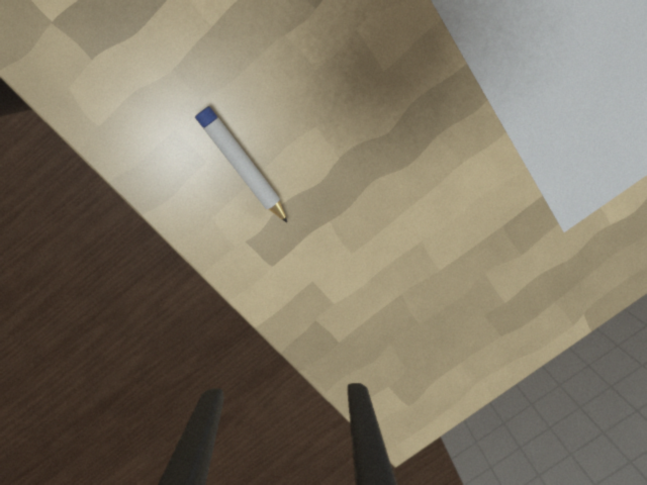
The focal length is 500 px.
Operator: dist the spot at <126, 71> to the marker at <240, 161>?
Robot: about 3.7 inches
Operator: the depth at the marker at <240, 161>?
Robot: about 13.7 inches
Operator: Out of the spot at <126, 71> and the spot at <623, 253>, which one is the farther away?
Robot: the spot at <623, 253>
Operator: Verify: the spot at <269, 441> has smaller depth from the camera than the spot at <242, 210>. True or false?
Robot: false
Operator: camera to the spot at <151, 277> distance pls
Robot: about 46.9 inches
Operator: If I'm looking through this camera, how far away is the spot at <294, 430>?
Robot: about 55.2 inches
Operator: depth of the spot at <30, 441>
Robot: about 51.5 inches
